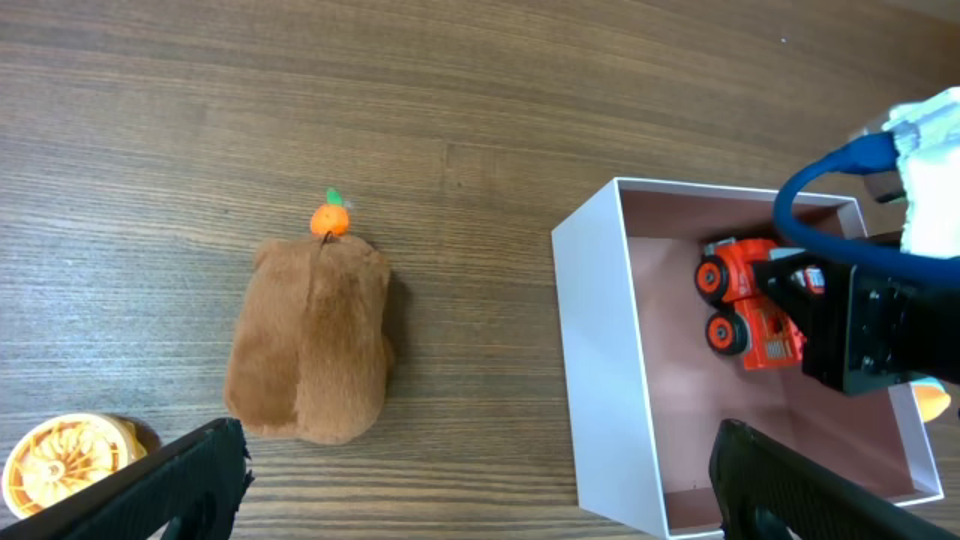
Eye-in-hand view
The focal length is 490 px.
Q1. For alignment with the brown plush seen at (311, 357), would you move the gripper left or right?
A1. Left, no doubt.

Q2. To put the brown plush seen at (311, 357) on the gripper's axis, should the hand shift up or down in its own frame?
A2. The gripper should go down.

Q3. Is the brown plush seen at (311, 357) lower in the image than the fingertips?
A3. No.

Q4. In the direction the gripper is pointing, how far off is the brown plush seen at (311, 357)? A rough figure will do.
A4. Something like 10cm.

